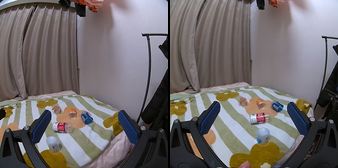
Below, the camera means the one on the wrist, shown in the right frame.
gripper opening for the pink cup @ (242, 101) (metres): 0.07
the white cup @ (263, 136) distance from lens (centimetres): 29
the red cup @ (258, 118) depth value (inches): 18
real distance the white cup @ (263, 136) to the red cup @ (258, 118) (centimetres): 16
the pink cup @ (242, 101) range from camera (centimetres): 65
